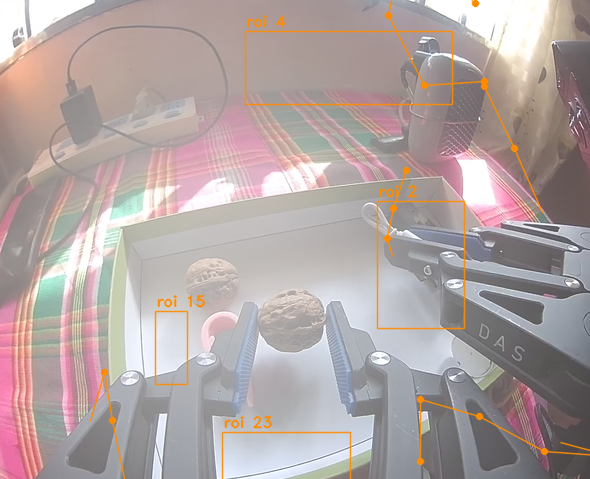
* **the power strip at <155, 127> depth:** 9.7in
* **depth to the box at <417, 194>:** 7.6in
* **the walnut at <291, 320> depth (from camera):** 4.1in
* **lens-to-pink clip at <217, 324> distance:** 4.7in
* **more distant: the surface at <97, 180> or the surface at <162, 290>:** the surface at <97, 180>
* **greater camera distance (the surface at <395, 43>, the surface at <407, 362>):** the surface at <395, 43>
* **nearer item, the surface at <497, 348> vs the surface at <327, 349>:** the surface at <497, 348>
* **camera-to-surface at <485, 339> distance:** 2.5in
